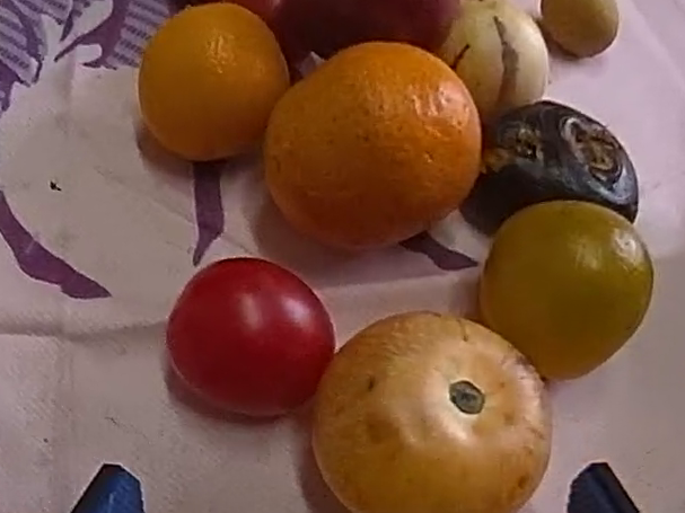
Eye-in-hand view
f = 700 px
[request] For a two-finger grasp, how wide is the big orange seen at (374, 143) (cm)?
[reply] 4cm, roughly.
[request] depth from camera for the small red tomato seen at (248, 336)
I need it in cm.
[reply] I'd say 12cm.
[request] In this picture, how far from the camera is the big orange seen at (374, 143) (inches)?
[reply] Somewhere near 5in.
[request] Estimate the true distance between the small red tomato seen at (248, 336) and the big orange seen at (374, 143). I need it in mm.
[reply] ~42mm
